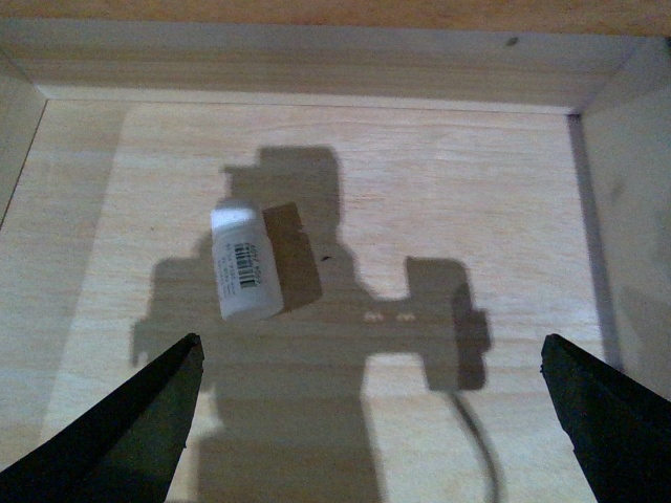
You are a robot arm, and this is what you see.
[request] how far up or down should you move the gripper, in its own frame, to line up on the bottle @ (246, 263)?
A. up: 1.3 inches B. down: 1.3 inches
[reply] B
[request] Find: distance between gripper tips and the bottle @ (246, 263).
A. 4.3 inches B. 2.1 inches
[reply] A
